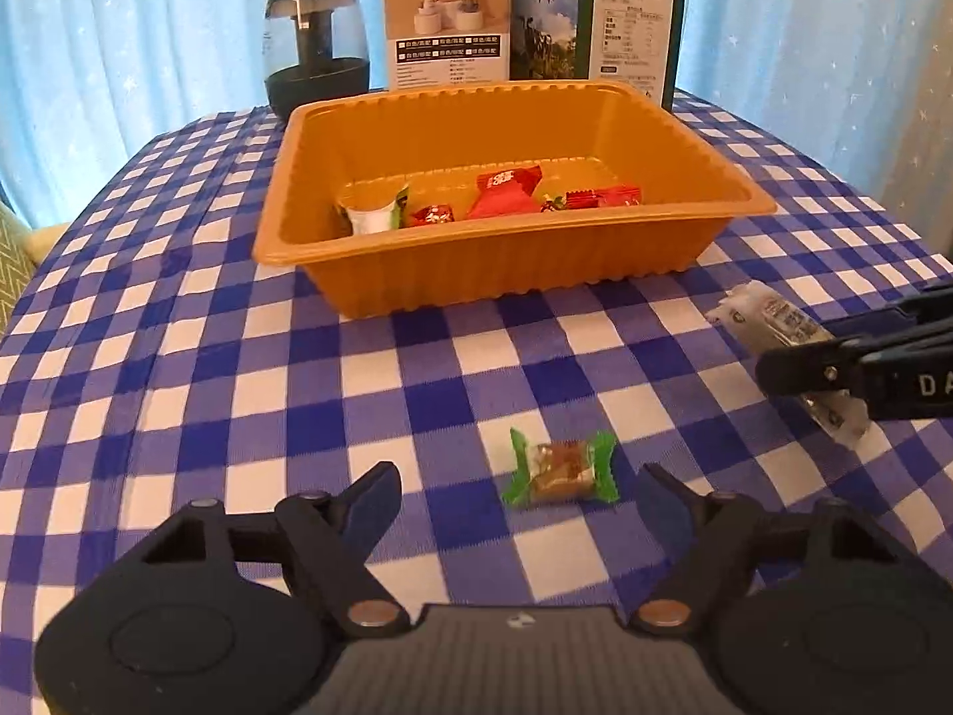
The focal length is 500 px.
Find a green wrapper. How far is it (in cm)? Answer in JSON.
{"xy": [531, 488], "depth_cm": 18.0}
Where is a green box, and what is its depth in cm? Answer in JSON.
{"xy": [597, 7], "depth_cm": 38.9}
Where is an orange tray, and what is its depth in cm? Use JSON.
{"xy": [590, 134], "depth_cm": 39.0}
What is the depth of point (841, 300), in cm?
29.1
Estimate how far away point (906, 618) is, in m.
0.05
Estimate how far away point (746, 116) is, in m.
0.80
